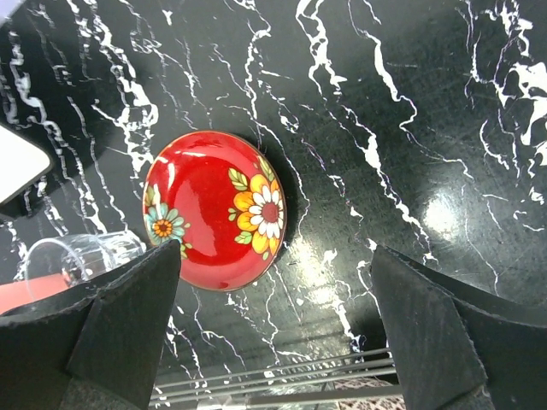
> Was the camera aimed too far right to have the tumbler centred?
yes
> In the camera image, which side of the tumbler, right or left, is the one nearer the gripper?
right
